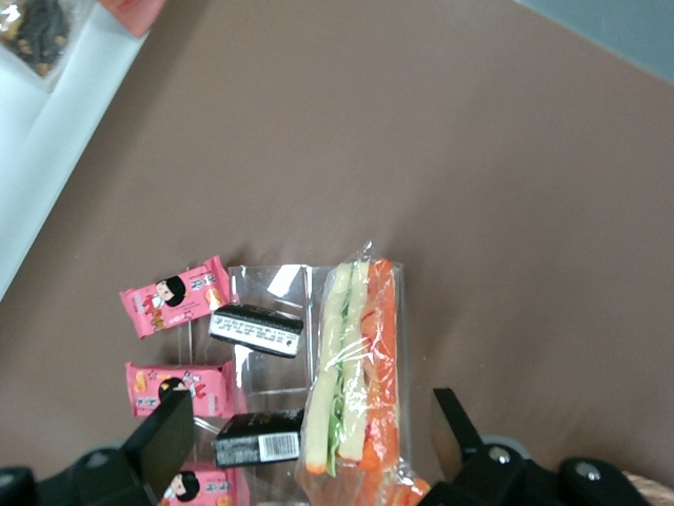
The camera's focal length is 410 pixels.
Is it the case that pixel (x=56, y=225) is closer to the camera than the sandwich @ (x=358, y=364)? True or false?
False
For this image, determine the depth of pixel (x=216, y=197). (Unit: centimeters) No need to be exact. Tell me briefly.
Roughly 48 centimeters.
Tell me if pixel (x=445, y=343) is beyond 81 centimeters from the camera. True or false?
False
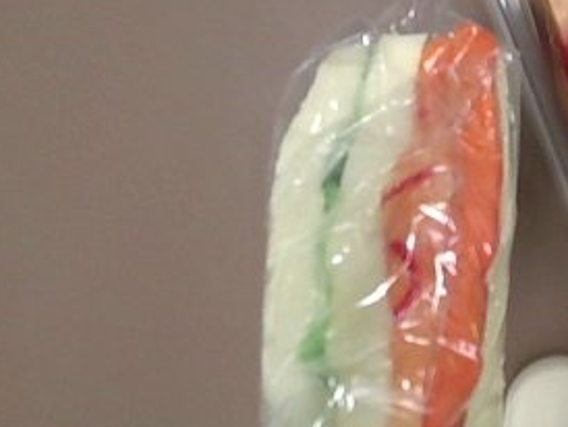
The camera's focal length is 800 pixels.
Is it the case that pixel (x=508, y=320) is closer to the camera than the sandwich @ (x=384, y=330)? True or false?
False
For this image, determine the depth of pixel (x=241, y=65). (Unit: centimeters) No need to be exact. Tell me briefly.
Roughly 49 centimeters.
Tell me if pixel (x=81, y=173) is beyond 25 centimeters from the camera. True or false?
True
